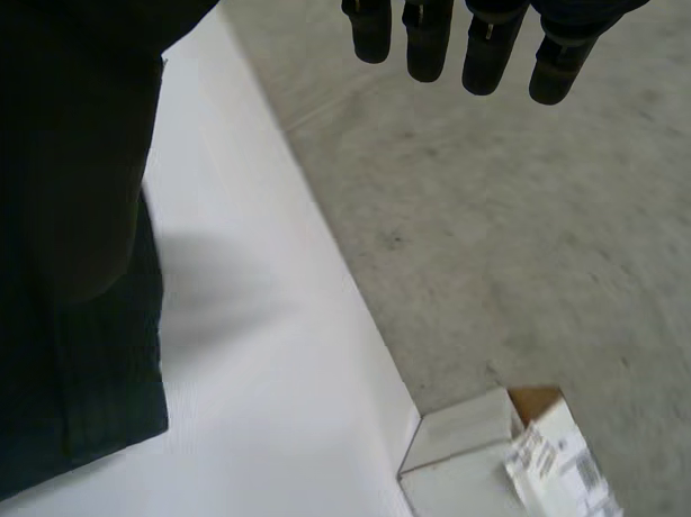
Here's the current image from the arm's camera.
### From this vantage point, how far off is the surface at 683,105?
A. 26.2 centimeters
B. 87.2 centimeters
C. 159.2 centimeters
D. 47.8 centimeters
D

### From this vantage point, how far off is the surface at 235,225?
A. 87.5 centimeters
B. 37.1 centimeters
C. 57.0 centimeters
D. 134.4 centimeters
B

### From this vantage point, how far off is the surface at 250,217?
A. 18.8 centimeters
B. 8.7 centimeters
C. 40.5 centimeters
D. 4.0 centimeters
C

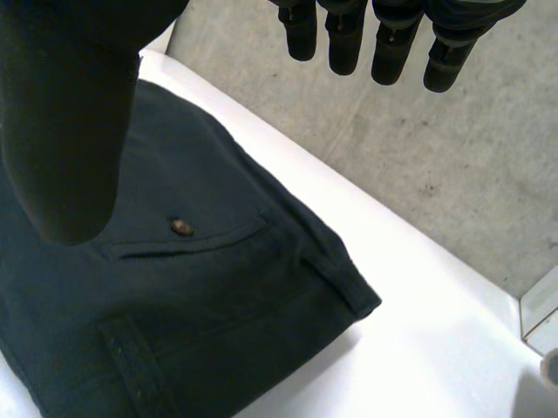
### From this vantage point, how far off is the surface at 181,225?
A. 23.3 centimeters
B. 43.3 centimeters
A

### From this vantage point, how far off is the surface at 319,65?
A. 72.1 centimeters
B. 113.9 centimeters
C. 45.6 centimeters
A

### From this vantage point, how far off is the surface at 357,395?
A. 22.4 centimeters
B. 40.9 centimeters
A

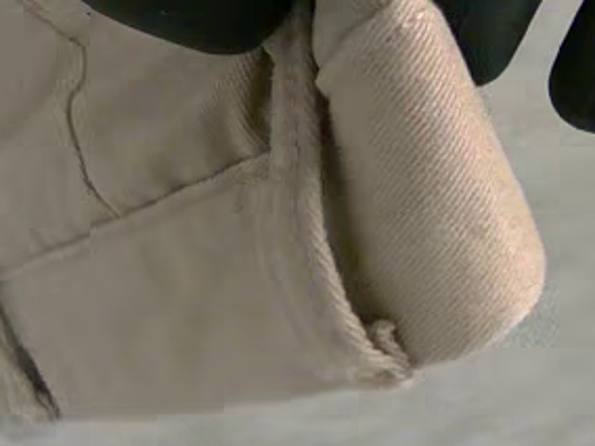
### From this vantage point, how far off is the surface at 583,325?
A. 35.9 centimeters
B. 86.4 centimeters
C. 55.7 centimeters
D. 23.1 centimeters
C

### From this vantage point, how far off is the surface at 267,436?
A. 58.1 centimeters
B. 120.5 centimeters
A

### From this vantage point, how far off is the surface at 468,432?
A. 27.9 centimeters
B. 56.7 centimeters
B

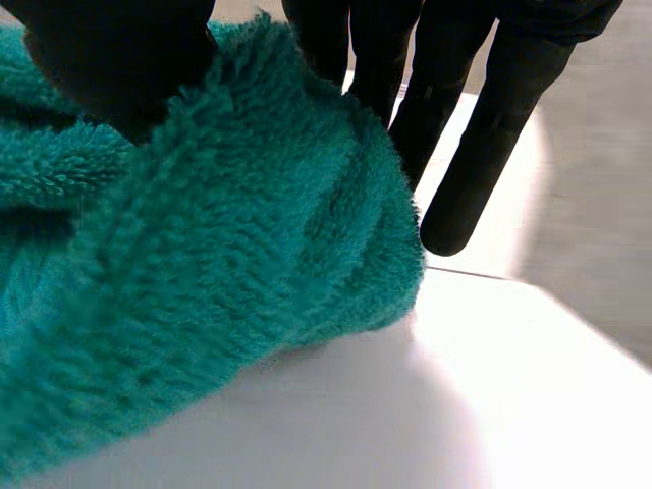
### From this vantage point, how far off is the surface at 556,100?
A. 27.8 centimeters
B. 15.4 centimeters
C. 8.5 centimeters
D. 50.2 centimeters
D

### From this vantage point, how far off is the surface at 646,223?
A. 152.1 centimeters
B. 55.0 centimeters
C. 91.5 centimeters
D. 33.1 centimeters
B

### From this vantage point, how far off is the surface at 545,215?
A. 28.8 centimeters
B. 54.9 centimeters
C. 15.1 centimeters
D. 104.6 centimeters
B

